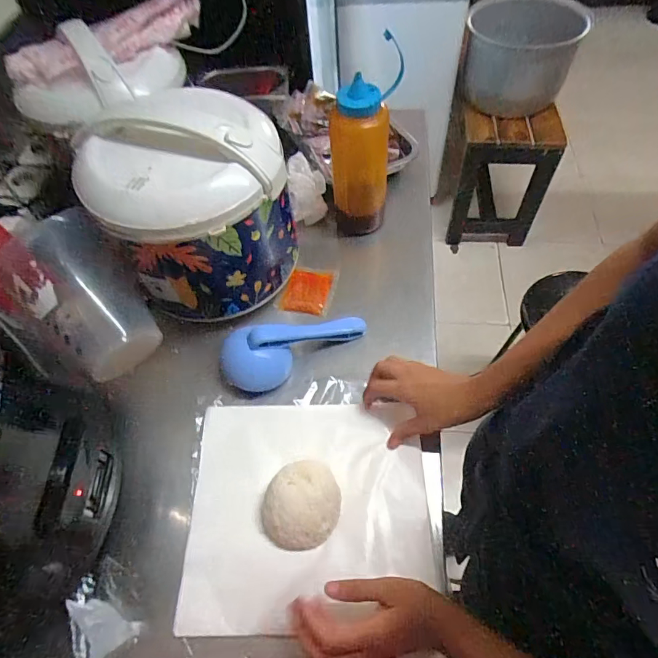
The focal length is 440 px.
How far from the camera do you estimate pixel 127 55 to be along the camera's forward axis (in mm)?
622

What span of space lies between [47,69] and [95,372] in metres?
0.422

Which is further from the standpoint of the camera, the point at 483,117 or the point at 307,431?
the point at 483,117

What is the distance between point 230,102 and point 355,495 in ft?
1.641

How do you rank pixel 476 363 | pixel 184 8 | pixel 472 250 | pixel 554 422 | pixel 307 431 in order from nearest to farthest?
pixel 554 422 → pixel 307 431 → pixel 184 8 → pixel 476 363 → pixel 472 250

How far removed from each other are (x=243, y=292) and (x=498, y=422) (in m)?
0.355

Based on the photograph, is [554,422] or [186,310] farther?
[186,310]

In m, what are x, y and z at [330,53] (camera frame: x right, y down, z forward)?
(0.005, -0.871, 1.393)

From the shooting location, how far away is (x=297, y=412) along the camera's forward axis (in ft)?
1.860

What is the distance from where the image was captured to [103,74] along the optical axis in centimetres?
58.7

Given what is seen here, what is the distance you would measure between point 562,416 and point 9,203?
876 mm

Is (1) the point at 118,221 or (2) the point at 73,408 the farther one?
(2) the point at 73,408

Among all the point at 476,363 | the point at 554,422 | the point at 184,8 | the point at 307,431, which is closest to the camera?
the point at 554,422

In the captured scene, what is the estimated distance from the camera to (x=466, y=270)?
1707 mm

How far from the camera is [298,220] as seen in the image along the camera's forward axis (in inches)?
28.50

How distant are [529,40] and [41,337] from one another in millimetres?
1669

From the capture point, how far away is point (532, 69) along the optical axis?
1585 millimetres

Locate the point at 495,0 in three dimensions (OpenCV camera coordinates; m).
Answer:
(0.489, -0.960, 1.288)

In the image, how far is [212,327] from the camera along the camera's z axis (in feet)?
2.073

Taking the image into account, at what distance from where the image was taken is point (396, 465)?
525 millimetres

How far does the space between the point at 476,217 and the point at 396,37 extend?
63.6 centimetres

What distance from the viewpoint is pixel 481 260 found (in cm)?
169.6

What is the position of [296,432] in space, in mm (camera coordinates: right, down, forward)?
(-41, 131, 560)
